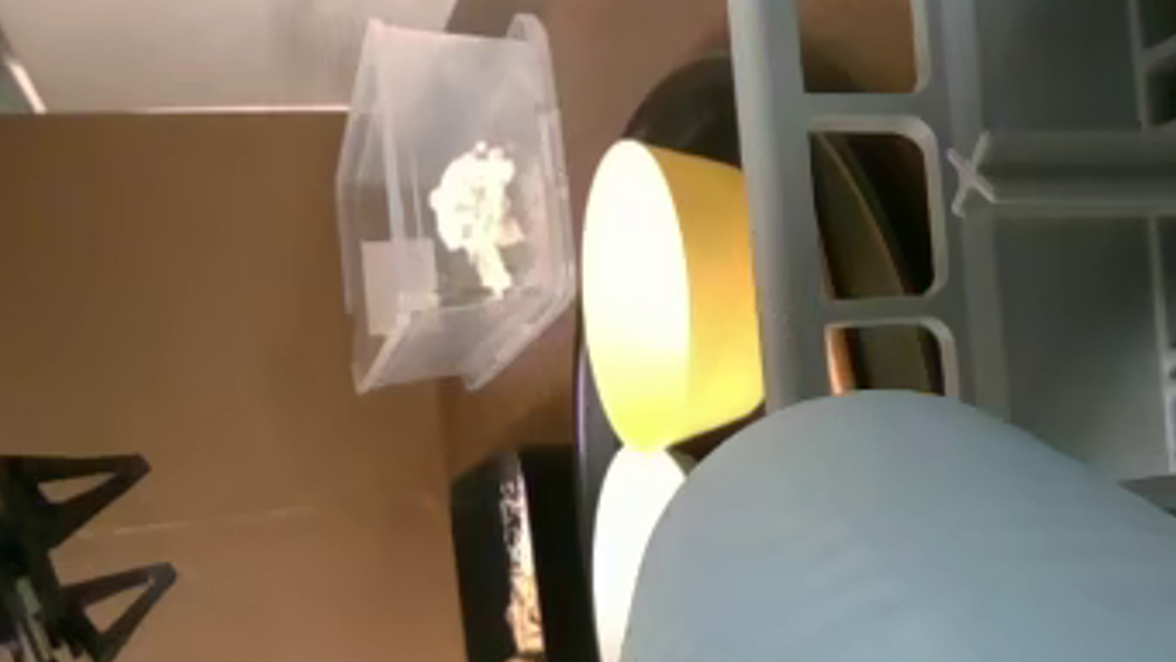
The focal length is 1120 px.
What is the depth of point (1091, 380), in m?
0.227
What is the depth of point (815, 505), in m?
0.113
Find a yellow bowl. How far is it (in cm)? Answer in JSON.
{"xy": [670, 298], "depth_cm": 43.4}
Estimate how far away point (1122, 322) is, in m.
0.229
